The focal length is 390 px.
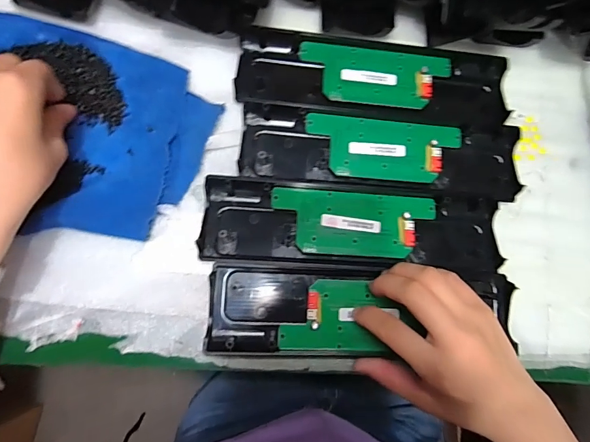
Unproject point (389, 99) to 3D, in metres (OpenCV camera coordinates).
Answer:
(0.086, -0.110, 0.344)

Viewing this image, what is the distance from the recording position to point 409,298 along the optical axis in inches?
10.26

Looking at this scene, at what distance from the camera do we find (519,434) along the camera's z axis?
0.832 feet

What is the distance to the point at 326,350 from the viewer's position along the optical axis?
30.6cm

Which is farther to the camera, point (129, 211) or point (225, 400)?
point (225, 400)

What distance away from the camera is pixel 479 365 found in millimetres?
247

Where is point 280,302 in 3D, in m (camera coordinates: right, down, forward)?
(-0.010, 0.066, 0.316)

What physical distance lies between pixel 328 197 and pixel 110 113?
0.19 meters

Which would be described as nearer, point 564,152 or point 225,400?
point 564,152

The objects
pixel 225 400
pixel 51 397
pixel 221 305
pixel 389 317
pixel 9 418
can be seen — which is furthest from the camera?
pixel 51 397

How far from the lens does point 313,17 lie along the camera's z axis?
14.24 inches

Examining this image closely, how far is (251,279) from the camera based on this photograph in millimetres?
318

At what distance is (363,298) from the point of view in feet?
1.02

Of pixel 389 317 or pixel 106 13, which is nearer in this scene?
pixel 389 317

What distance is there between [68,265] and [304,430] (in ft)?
0.90

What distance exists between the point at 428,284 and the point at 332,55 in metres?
0.22

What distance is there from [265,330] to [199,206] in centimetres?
11.5

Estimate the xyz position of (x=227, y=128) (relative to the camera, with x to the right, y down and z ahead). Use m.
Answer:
(-0.056, -0.079, 0.336)

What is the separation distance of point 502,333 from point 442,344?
0.193 feet

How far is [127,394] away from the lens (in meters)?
1.00

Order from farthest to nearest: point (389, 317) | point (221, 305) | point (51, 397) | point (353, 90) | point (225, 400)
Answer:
point (51, 397) → point (225, 400) → point (353, 90) → point (221, 305) → point (389, 317)

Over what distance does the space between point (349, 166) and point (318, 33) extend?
13.2 centimetres

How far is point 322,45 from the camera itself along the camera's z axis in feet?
1.15
